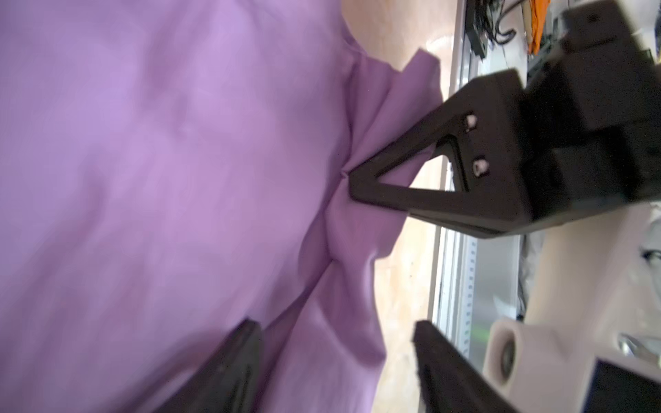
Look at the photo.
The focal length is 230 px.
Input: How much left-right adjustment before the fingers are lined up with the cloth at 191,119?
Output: About 48 mm to the left, I think.
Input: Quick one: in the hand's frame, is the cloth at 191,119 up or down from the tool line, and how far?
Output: Roughly 77 mm up.
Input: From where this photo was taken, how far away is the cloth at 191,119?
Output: About 79 mm from the camera.
